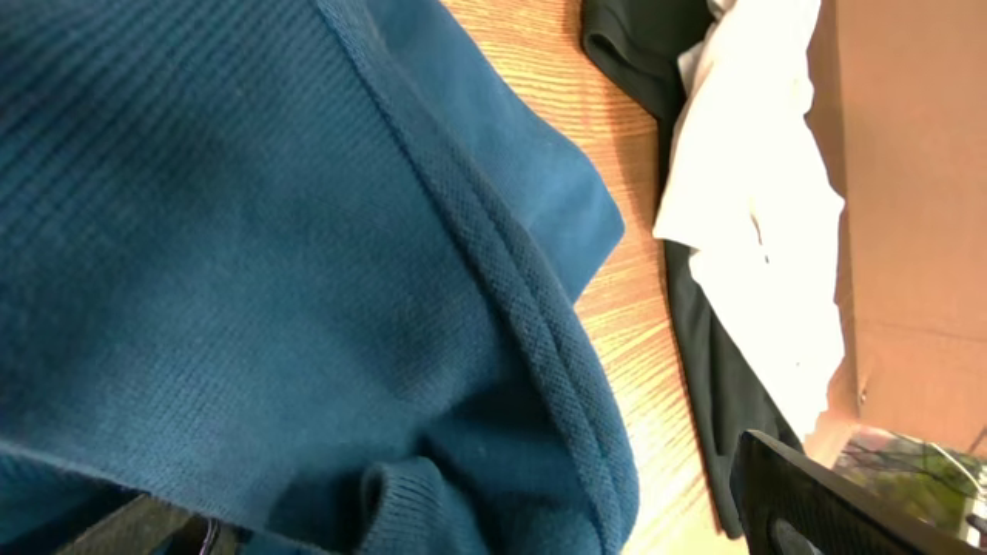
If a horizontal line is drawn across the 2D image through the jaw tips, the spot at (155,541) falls below it.
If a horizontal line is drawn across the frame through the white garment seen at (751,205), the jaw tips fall below it.
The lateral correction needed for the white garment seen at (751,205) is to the right.
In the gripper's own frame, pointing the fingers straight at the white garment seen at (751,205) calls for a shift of 6.6 inches right and 1.1 inches down.
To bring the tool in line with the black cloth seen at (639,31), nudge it right.
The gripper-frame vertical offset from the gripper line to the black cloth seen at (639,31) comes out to 2.9 inches up.
